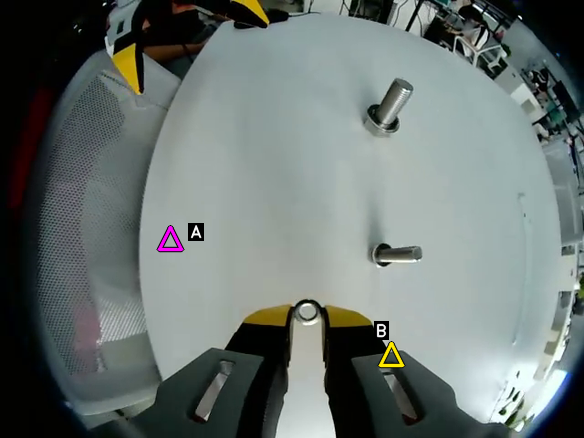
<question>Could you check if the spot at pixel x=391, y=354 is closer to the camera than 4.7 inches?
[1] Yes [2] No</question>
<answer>1</answer>
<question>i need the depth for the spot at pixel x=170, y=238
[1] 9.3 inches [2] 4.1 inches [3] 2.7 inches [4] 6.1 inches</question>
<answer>4</answer>
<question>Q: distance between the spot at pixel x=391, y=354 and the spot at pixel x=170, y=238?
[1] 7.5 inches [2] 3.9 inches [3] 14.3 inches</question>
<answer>1</answer>
